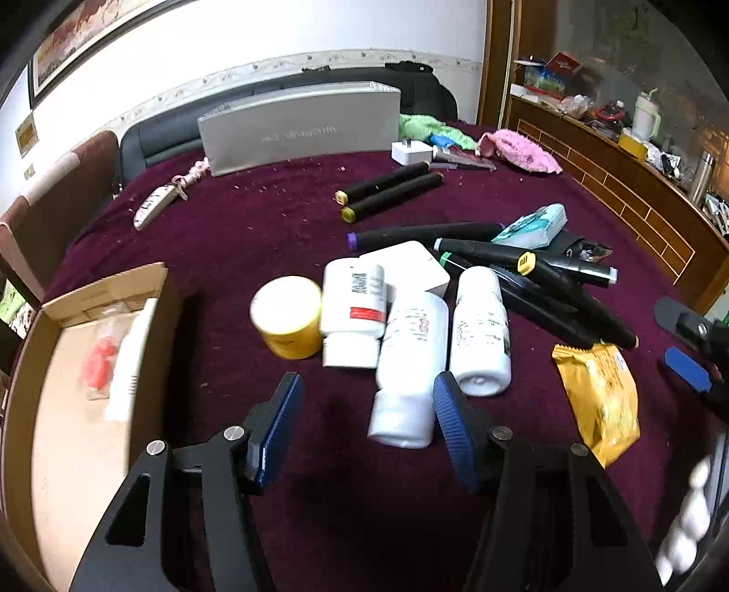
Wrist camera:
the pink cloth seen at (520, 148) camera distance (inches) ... 14
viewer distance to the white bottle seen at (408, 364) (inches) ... 5
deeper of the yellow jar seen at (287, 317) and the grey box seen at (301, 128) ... grey box
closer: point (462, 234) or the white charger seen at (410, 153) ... point (462, 234)
